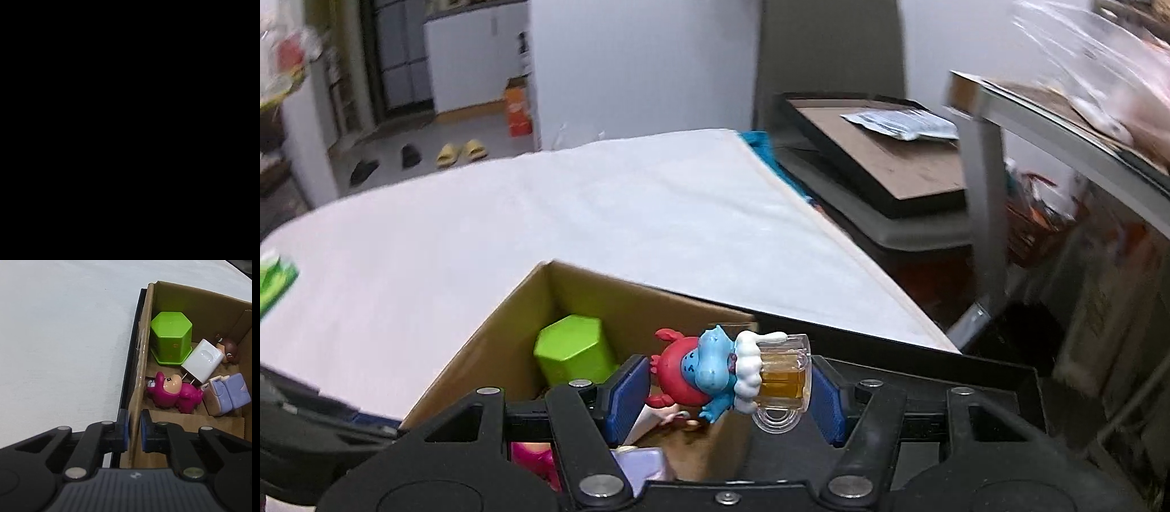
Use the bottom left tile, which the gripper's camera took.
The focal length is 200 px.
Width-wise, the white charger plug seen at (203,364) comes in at 3.8 centimetres.
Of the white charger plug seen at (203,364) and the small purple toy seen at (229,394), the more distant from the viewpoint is the white charger plug.
